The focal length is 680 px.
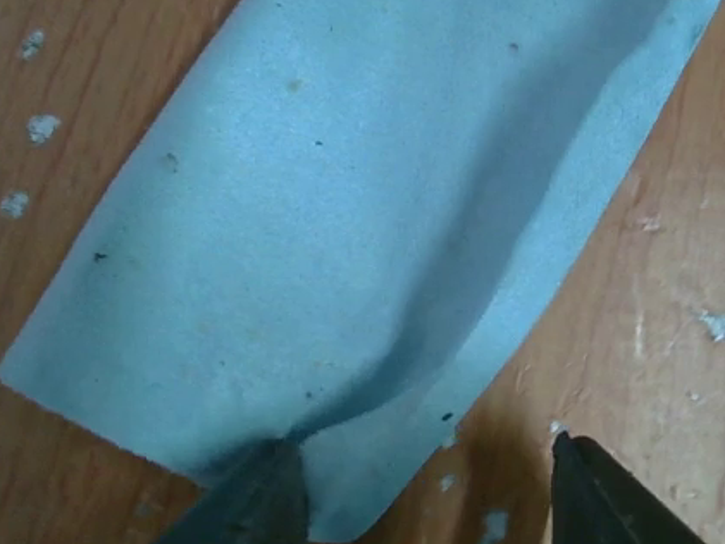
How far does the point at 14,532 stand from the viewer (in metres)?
0.10

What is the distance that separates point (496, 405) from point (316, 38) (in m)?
0.06

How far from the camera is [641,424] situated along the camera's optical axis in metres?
0.10

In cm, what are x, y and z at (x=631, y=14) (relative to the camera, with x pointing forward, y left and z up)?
(10.6, -4.4, 4.3)

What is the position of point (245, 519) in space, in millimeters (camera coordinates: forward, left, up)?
(73, 12, -26)

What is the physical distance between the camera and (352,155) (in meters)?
0.10

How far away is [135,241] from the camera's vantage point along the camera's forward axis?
99 millimetres

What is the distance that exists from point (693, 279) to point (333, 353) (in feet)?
0.19

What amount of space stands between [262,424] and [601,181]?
63mm

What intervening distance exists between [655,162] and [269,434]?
0.243 ft

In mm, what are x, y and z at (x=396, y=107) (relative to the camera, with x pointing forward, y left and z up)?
(103, -5, 25)

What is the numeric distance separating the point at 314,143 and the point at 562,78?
4.1cm

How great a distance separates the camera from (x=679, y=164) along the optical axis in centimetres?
10.7

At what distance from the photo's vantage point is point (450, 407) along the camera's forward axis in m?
0.10

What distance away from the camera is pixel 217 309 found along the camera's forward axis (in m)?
0.10

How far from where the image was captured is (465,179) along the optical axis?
10.3 cm

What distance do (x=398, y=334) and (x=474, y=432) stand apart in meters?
0.02

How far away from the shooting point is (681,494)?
102 mm
